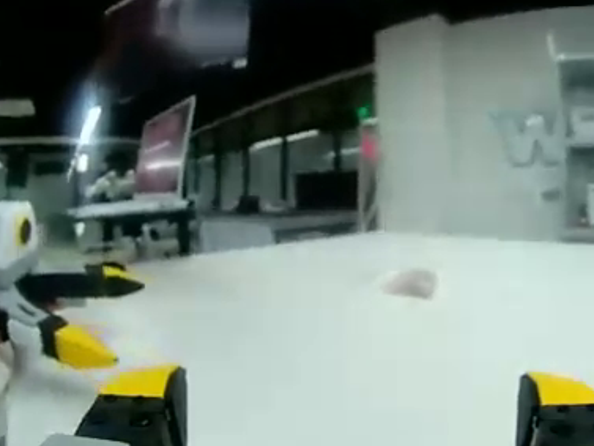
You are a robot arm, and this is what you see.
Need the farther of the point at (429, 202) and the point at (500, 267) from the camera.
the point at (429, 202)
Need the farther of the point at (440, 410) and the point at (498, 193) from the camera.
the point at (498, 193)
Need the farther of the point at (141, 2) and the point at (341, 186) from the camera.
the point at (341, 186)
